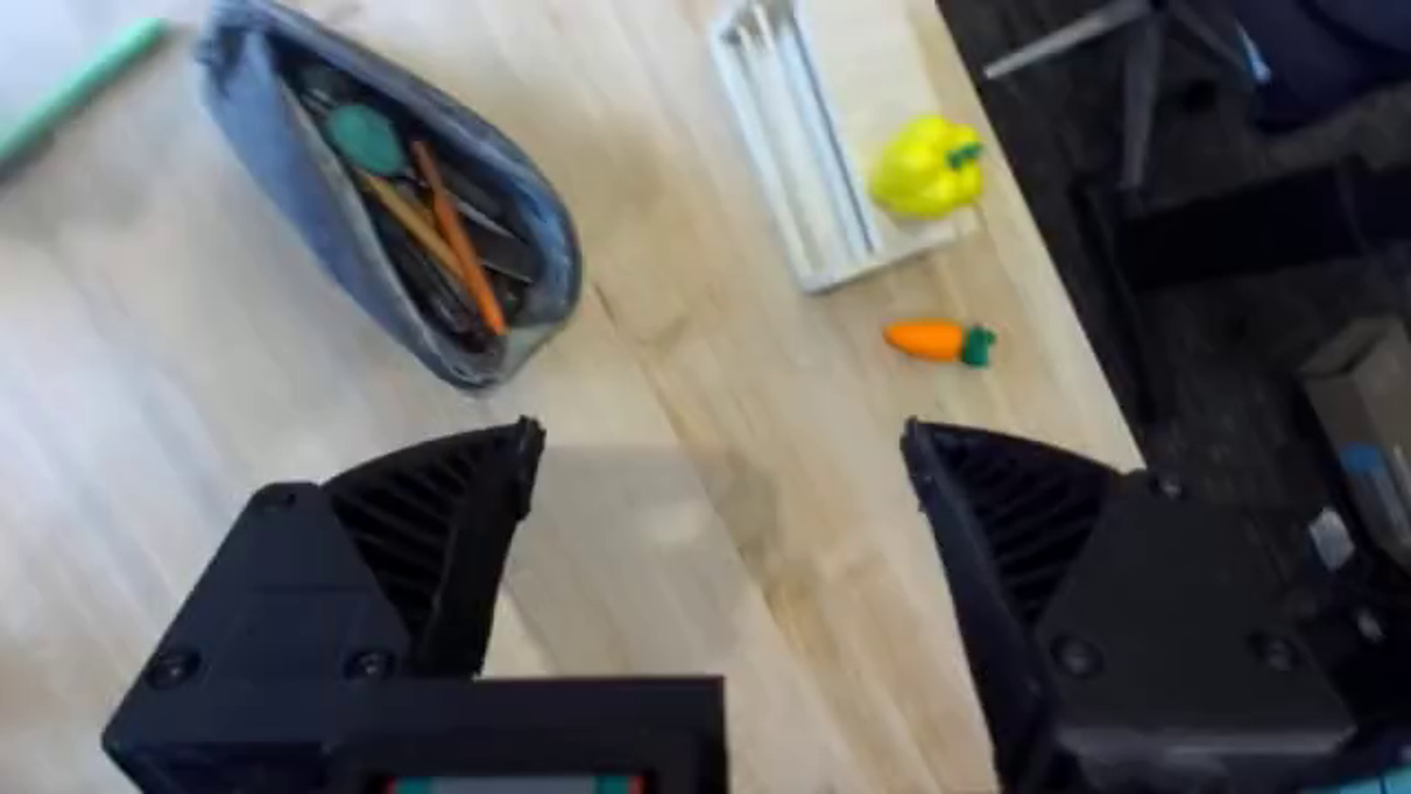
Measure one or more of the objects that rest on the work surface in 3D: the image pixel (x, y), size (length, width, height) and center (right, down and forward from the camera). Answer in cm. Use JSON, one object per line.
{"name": "orange toy carrot", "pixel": [938, 340], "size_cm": [7.8, 2.8, 2.7], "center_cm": [16.0, -3.7, 55.9]}

